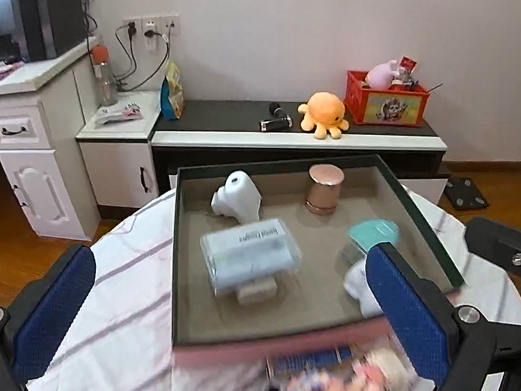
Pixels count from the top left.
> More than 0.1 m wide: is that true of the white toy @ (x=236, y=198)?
no
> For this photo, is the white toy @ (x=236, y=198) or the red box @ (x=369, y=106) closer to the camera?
The white toy is the nearer one.
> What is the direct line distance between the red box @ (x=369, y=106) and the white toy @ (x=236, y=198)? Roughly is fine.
roughly 104 cm
